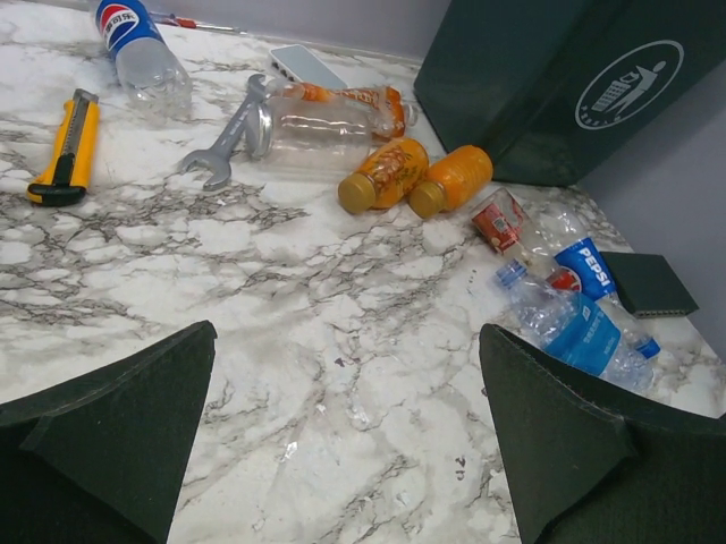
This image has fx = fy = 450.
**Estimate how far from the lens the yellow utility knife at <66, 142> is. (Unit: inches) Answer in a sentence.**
From where the picture was taken, the yellow utility knife at <66, 142> is about 15.2 inches away.

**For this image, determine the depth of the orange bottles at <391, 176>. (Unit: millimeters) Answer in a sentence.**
In this image, the depth of the orange bottles at <391, 176> is roughly 491 millimeters.

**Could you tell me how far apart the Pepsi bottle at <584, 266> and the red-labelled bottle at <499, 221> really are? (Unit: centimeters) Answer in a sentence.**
The Pepsi bottle at <584, 266> and the red-labelled bottle at <499, 221> sit about 13.3 centimeters from each other.

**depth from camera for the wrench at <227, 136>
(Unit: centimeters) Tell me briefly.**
The depth of the wrench at <227, 136> is 48.5 centimeters.

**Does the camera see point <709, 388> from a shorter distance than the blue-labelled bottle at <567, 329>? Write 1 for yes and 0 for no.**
0

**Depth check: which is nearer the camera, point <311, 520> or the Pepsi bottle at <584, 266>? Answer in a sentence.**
Of point <311, 520> and the Pepsi bottle at <584, 266>, the camera is closer to point <311, 520>.

